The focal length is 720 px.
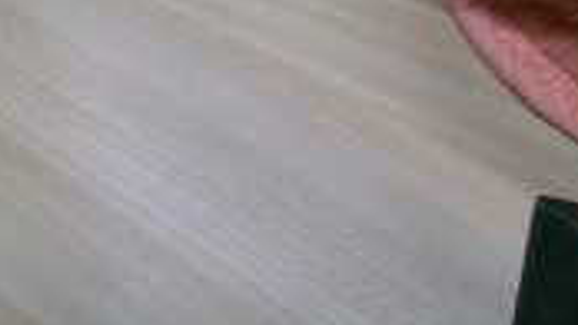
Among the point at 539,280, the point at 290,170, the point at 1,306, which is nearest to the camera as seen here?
the point at 539,280

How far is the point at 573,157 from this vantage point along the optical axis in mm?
162

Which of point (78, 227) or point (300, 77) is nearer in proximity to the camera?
point (78, 227)

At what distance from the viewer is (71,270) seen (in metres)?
0.14

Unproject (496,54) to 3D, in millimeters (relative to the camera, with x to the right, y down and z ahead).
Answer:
(45, -24, 171)

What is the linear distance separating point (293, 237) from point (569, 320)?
6.6 cm

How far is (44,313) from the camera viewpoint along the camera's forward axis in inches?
5.27

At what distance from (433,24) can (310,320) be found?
0.264ft

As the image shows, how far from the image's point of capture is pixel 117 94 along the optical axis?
0.16m

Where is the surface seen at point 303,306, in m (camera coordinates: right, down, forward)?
(0.002, 0.027, 0.139)

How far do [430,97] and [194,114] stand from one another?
52 millimetres

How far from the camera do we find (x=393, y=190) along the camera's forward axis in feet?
0.51

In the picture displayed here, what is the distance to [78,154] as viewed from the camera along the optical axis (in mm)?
153

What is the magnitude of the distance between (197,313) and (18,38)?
84 millimetres

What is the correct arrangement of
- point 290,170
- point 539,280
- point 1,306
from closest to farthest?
1. point 539,280
2. point 1,306
3. point 290,170

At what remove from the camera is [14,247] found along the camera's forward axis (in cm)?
14.1

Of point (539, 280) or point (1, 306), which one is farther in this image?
point (1, 306)

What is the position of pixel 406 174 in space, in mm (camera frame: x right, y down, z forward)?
(24, 2, 157)

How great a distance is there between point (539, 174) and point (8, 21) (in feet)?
0.42

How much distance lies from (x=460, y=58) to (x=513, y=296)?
0.06m

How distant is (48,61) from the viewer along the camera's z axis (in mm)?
167

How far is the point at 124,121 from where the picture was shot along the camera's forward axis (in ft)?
0.52
